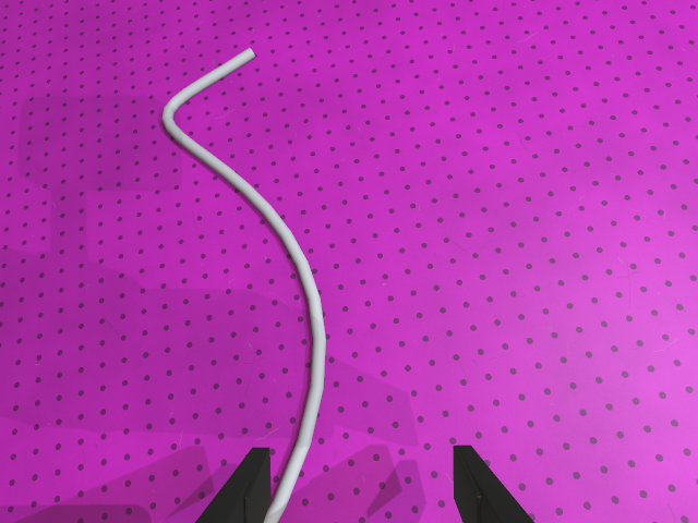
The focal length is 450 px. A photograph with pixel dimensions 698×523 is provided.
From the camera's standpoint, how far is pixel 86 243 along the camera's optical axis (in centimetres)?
24.0

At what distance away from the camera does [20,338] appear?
22.6 cm

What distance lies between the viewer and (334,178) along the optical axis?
235 millimetres

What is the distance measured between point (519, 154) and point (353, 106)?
0.09m

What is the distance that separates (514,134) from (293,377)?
0.536ft

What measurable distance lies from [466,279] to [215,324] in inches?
4.76

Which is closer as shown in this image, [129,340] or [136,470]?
[136,470]

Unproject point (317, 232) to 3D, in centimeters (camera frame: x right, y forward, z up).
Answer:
(-1.6, 22.6, 1.5)

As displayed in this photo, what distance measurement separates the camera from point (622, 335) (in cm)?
19.4

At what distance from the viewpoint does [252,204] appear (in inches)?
9.28

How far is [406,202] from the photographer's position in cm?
22.6

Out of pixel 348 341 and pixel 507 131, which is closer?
pixel 348 341

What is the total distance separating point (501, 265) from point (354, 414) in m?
0.10

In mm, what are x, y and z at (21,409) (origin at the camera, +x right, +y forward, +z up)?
(-156, 214, -70)

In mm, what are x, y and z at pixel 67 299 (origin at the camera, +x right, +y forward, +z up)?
(-144, 230, -19)

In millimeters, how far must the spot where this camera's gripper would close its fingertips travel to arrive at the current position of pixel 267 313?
88

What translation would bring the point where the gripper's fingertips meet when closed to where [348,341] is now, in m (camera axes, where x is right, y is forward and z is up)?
(-0.005, 0.050, 0.037)

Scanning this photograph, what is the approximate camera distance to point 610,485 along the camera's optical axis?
0.577 feet

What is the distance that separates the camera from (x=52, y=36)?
11.58 inches

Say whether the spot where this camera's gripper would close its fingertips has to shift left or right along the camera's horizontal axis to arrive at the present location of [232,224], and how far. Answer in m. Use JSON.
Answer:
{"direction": "left", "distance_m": 0.065}

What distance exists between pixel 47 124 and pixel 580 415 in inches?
12.74

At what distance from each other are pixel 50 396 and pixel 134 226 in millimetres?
91

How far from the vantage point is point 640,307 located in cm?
19.6
